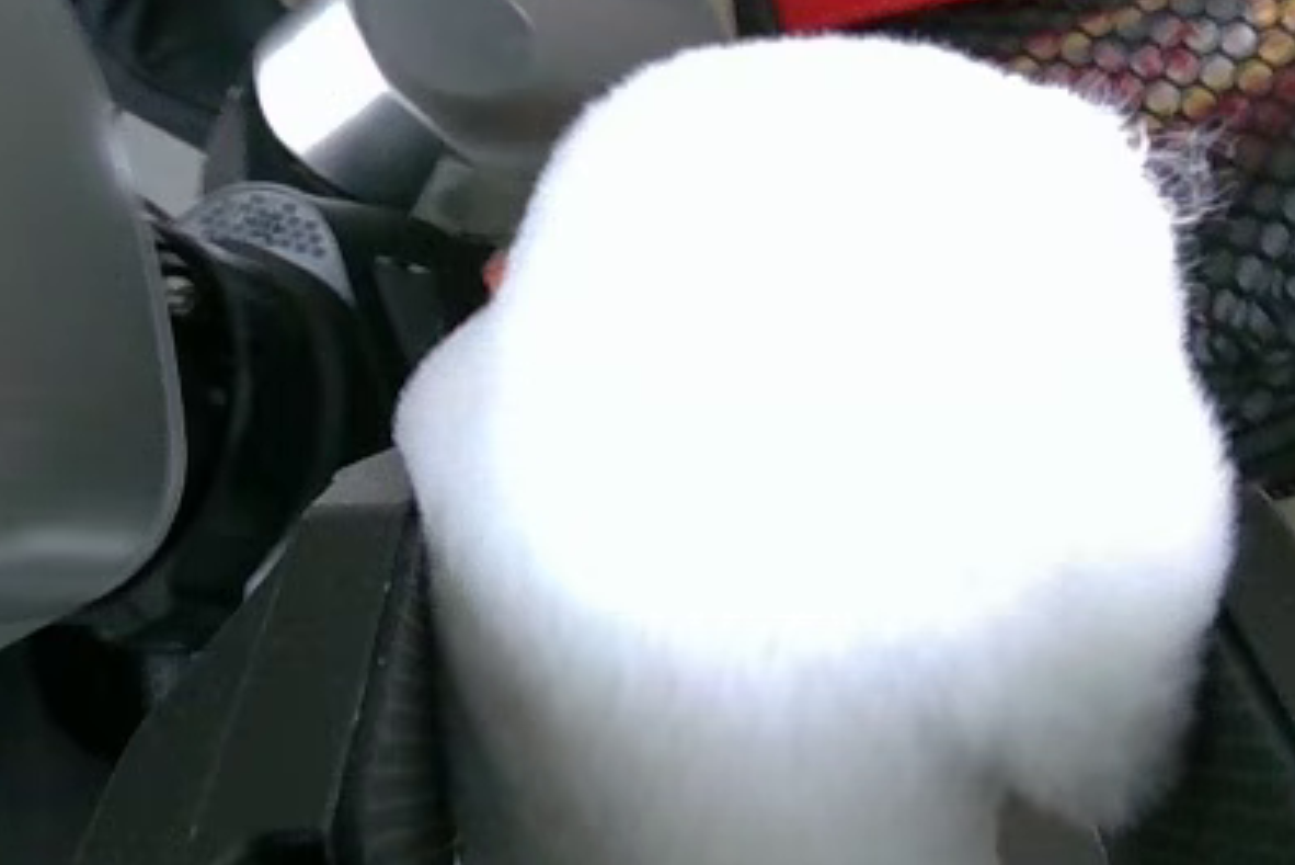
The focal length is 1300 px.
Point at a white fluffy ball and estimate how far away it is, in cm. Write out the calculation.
Pixel: (843, 514)
Opposite edges: (439, 643), (1237, 515)
Apparent size = sqrt((1237 - 439)**2 + (643 - 515)**2) = 808 px
Physical size ~ 4.6 cm
Distance = focal length * physical size / apparent size = 1300 * 4.6 / 808 = 7.4 cm
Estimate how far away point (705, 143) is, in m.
0.076
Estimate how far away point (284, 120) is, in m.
0.371
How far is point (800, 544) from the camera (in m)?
0.069
